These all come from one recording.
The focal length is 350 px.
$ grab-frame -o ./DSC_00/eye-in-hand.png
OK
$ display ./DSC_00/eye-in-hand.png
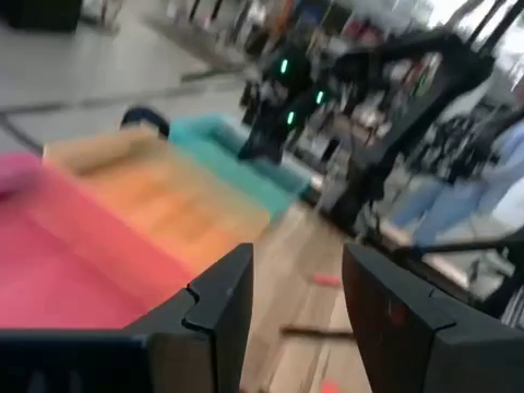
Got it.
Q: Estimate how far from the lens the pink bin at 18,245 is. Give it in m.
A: around 0.37 m
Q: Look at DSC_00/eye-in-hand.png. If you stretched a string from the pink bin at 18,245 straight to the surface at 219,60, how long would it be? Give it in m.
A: around 4.59 m
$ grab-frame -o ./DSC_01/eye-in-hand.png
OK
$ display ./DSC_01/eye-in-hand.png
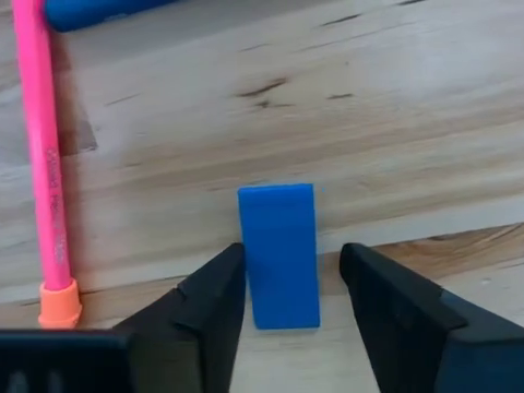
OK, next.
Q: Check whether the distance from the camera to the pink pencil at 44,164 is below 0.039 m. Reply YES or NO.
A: NO
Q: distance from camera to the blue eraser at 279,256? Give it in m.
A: around 0.10 m
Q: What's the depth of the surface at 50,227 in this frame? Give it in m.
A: around 0.10 m
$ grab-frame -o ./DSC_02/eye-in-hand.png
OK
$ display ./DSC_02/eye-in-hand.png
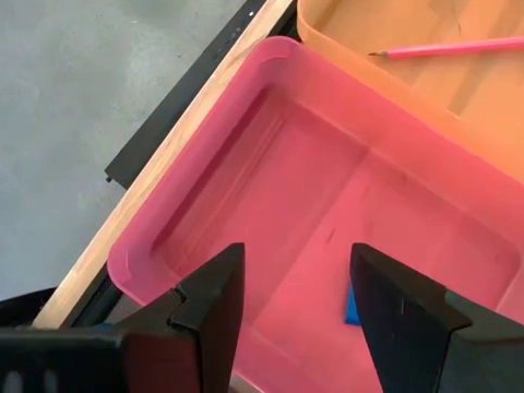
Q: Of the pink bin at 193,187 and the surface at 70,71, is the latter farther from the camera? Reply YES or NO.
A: YES
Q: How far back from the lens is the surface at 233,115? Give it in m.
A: around 0.26 m
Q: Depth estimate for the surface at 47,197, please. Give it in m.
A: around 1.18 m
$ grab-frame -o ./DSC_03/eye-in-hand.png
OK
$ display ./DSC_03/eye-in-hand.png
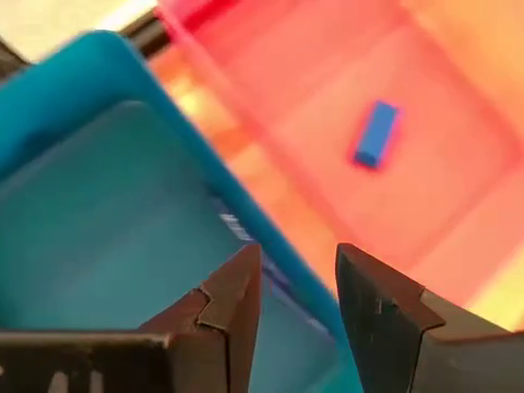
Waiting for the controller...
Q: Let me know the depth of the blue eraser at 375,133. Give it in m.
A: around 0.25 m
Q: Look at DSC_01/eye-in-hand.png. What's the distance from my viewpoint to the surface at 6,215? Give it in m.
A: around 0.10 m
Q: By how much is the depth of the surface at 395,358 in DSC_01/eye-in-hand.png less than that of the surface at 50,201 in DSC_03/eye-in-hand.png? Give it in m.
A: 0.16 m
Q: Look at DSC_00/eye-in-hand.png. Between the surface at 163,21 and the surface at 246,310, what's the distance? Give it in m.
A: around 5.55 m
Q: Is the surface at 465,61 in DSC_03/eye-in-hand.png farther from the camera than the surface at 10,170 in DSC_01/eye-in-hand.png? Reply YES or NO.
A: YES
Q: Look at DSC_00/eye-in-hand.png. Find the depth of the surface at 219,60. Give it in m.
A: around 4.58 m
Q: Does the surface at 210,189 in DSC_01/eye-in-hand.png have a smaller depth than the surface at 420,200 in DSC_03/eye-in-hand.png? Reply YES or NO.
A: YES
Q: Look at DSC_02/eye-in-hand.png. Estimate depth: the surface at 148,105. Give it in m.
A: around 1.20 m
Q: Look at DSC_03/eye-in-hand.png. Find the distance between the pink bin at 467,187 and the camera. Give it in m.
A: around 0.26 m
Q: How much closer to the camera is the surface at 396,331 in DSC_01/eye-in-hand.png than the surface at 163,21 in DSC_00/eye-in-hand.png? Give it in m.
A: 4.82 m
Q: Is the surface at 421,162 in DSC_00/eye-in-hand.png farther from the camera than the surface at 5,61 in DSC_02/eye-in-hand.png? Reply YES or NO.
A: NO
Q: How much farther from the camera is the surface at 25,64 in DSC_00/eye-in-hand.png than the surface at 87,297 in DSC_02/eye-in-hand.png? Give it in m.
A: 2.20 m
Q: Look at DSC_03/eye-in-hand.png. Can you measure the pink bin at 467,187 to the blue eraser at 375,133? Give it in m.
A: around 0.08 m
